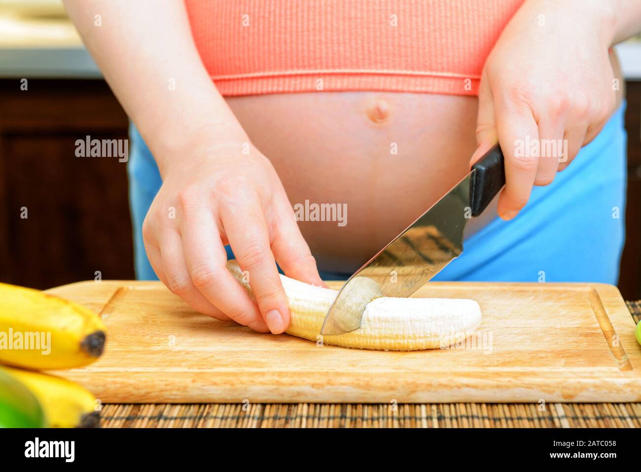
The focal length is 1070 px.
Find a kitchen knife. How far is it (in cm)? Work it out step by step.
Location: (418, 247)
Edges: (323, 334), (504, 164)
Size in the image = sqrt((504 - 323)^2 + (334 - 164)^2) = 248 px
Actual size: about 16.8 cm
Depth = focal length * actual size / size in the image = 1070 * 16.8 / 248 = 72.5 cm
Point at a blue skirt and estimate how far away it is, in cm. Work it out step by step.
Location: (500, 246)
Edges: (131, 211), (623, 223)
Size in the image = sqrt((623 - 131)^2 + (223 - 211)^2) = 492 px
Actual size: about 40.0 cm
Depth = focal length * actual size / size in the image = 1070 * 40.0 / 492 = 87.0 cm
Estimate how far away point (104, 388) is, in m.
0.660
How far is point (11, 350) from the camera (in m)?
0.581
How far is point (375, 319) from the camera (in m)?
0.700
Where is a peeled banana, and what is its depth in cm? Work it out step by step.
Location: (378, 318)
Edges: (231, 272), (473, 329)
Size in the image = sqrt((473 - 231)^2 + (329 - 272)^2) = 249 px
Actual size: about 16.4 cm
Depth = focal length * actual size / size in the image = 1070 * 16.4 / 249 = 70.5 cm
